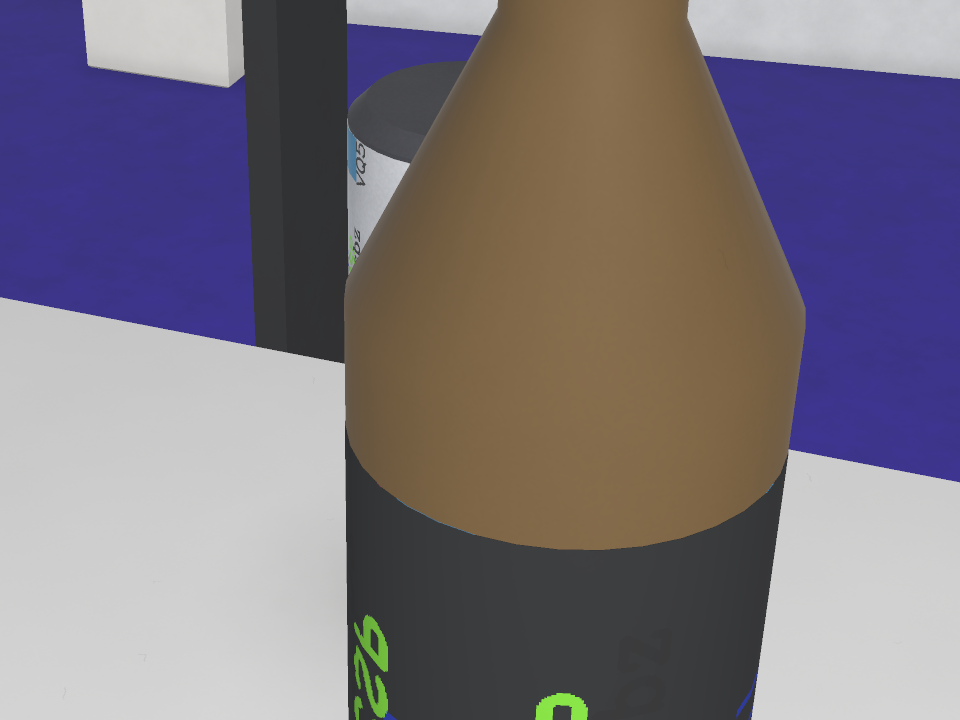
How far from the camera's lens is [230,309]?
217.4 centimetres

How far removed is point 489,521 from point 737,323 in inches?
1.73

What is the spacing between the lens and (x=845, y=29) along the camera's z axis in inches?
114.70

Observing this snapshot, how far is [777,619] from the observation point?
443mm

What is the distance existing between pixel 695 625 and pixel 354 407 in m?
0.060

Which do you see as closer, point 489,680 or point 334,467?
point 489,680

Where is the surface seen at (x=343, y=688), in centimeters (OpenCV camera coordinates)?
(-3.2, 7.7, 41.6)

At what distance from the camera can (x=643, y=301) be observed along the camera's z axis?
0.235m

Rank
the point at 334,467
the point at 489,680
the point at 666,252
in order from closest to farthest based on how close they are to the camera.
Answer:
the point at 666,252 → the point at 489,680 → the point at 334,467

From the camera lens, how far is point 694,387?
23.8 centimetres

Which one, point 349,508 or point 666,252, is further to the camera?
point 349,508

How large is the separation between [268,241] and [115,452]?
40.06 inches

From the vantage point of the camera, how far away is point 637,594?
0.825 ft

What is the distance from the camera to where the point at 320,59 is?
4.944ft

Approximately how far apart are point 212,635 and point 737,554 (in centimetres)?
20.5

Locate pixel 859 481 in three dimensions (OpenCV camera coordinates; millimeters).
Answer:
(107, 34, 497)

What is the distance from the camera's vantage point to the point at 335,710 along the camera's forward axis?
16.13 inches

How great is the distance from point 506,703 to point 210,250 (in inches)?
82.18

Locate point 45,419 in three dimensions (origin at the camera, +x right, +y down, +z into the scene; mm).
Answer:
(-126, 17, 513)

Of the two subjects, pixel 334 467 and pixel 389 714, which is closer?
pixel 389 714

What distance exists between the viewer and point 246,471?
1.618ft

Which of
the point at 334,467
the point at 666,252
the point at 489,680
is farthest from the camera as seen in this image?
the point at 334,467

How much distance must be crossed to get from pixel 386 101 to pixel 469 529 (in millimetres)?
153
